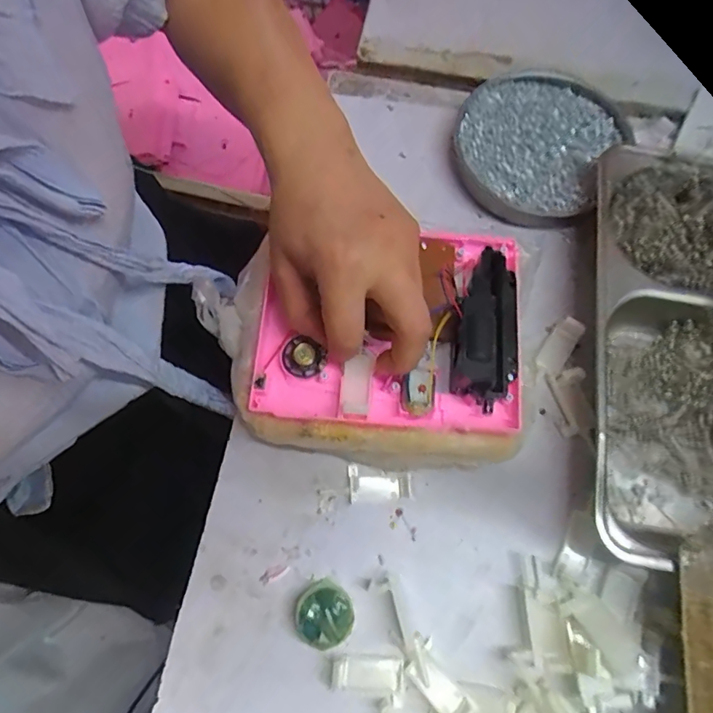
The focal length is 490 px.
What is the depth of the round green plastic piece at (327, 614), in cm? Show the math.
Edges: (323, 578), (323, 650)
Physical size ≈ 4.2 cm
Size in pixels = 650 - 578 = 72 px
Distance = focal length · physical size / size in pixels = 490 · 4.2 / 72 = 28.6 cm
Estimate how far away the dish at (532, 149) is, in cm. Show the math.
Edges: (452, 142), (635, 142)
Physical size ≈ 14.5 cm
Size in pixels = 635 - 452 = 183 px
Distance = focal length · physical size / size in pixels = 490 · 14.5 / 183 = 38.8 cm
